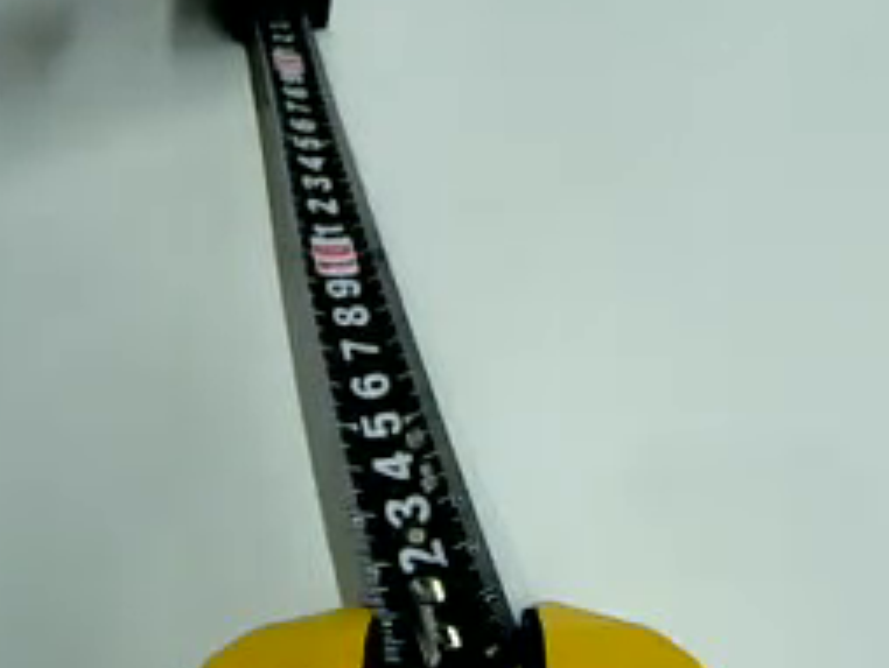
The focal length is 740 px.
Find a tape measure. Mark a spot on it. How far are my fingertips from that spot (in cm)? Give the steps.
Where the fingertips would meet: pixel (480, 571), depth ≈ 12.5 cm
Tape measure: pixel (404, 529), depth ≈ 13.0 cm
Ahead = object depth − fingertip depth = 13.0 − 12.5 = 0.5 cm
Right of the fingertips ≈ -1.4 cm
Down from the fingertips ≈ -0.7 cm
Straight-line distance = √(ahead² + right² + down²) = √(0.5² + (-1.4)² + (-0.7)²) = 1.6 cm
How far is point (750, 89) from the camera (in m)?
0.257
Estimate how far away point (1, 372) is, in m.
0.159
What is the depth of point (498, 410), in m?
0.157
